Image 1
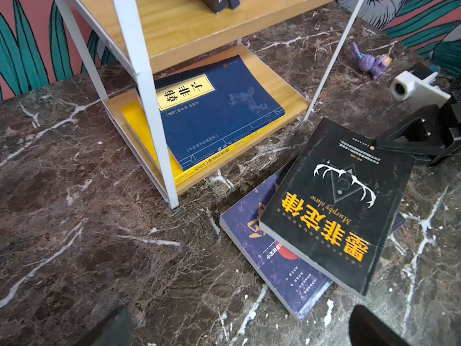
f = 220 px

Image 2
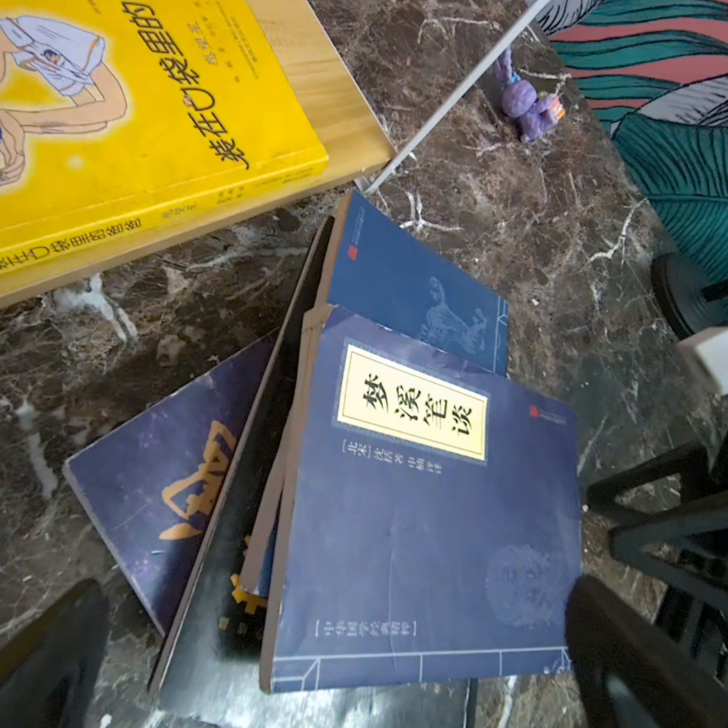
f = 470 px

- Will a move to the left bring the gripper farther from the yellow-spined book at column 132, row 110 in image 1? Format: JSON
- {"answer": false}
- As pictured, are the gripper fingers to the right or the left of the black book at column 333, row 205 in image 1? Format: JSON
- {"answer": "left"}
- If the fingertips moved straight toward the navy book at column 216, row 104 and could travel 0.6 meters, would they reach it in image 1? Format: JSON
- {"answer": true}
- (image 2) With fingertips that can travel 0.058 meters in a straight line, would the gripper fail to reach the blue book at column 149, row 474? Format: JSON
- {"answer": true}
